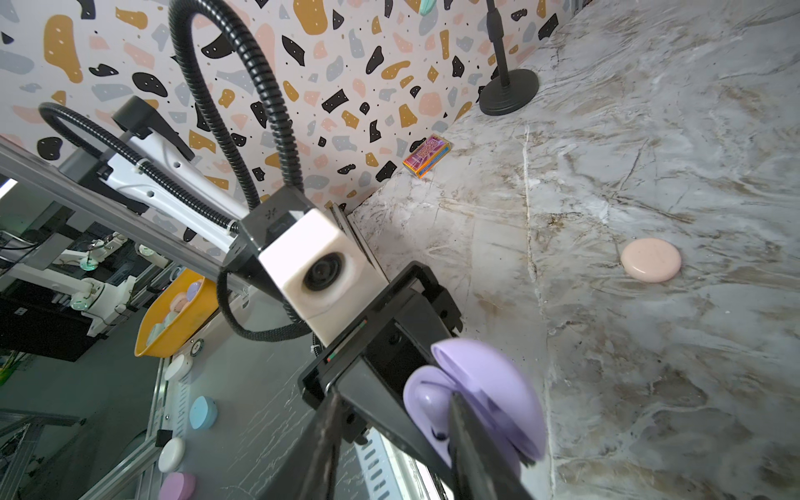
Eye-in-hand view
The forward distance from the fingertips along the approach axis to the lid at (x=479, y=367) is 10 millimeters.
Taken left-right from the claw, the lid at (x=479, y=367) is located 32 millimeters right.
The TCP, moving up or down in the tool frame to center on the lid at (x=479, y=367), needs to go 5 millimeters up.
